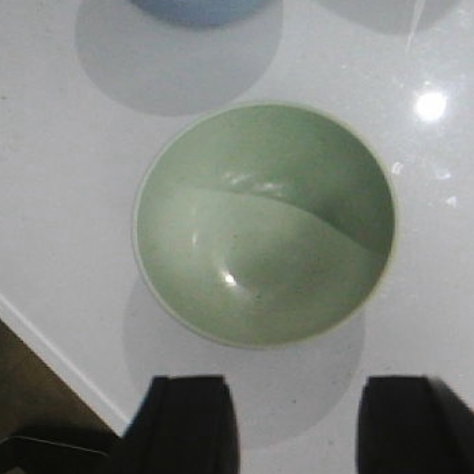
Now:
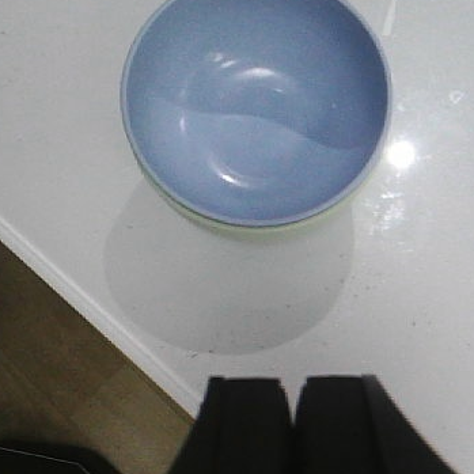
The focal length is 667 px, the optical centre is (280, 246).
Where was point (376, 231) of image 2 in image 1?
[386, 319]
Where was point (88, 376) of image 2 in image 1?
hidden
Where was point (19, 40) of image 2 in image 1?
[21, 105]
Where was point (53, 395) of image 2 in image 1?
hidden
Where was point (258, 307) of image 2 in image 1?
[264, 402]
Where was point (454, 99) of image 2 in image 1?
[471, 170]
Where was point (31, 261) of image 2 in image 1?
[38, 350]
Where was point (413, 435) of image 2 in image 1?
on the gripper
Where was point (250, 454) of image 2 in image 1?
on the gripper
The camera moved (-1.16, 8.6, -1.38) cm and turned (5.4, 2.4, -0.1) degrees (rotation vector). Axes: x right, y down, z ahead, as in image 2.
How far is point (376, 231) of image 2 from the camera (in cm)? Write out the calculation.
Match in image 1: (386, 319)
Lens distortion: small
With the camera's turn undone = (386, 319) rotated by (-5.4, -2.4, 0.1) degrees = (359, 383)
Disparity in y = 383 - 231 = 152 px
Pixels from centre = 383 - 246 = 137 px
Depth = (focal length * move down - pixels from centre * move ahead) / disparity = (667 * 8.6 - 137 * (-1.38)) / 152 = (5736.2 - (-189.06)) / 152 = 5925.26 / 152 = 39.0 cm
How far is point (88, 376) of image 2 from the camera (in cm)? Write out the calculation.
Match in image 1: hidden, so can't triangulate
Estimated depth: about 113.2 cm
